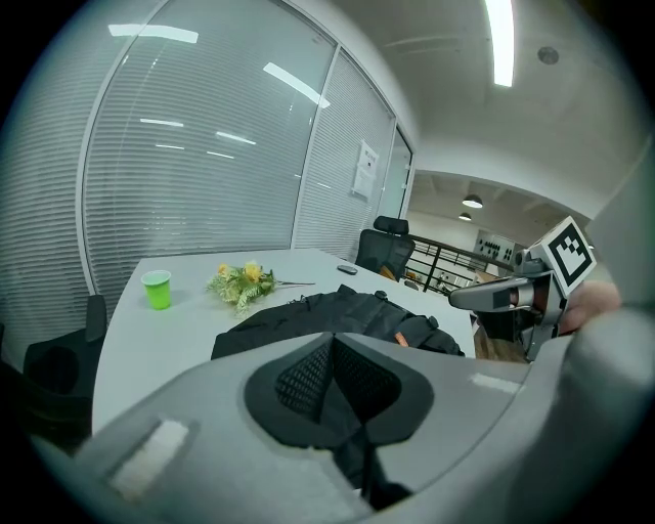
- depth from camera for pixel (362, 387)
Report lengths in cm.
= 7.2
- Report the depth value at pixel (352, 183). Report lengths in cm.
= 123.3
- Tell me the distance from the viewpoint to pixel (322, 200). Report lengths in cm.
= 105.9
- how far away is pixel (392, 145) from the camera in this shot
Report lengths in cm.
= 148.5
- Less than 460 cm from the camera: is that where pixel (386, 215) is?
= Yes.
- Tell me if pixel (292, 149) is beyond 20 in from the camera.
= Yes.
